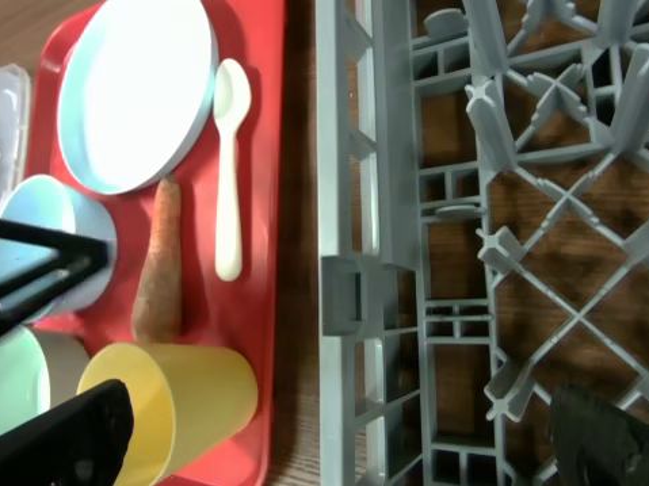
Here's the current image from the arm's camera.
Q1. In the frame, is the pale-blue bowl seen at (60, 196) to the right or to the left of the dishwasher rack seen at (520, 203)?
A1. Left.

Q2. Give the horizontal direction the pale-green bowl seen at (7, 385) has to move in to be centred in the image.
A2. Right.

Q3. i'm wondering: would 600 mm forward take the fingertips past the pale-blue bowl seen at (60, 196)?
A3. Yes.

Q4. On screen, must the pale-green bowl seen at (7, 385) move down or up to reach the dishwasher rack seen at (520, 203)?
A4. Up.

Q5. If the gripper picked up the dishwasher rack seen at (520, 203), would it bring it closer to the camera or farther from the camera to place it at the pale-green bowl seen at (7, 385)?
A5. Farther.

